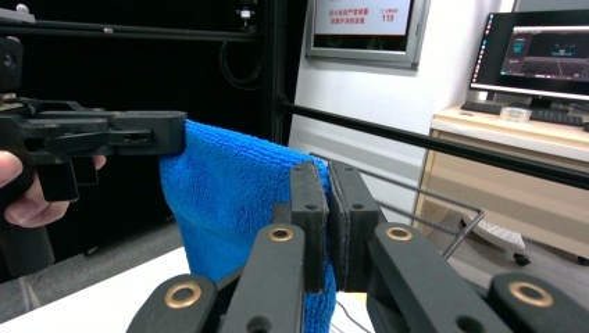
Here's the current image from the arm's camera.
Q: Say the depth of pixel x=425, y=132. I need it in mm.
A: ~1328 mm
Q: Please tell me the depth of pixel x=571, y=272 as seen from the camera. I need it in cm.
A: ~146.4 cm
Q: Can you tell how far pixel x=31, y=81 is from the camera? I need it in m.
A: ~0.999 m
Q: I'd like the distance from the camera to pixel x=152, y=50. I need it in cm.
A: ~121.7 cm
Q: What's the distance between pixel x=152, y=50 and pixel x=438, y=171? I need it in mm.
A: ~1340 mm
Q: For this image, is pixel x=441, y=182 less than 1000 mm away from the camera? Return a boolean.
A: False
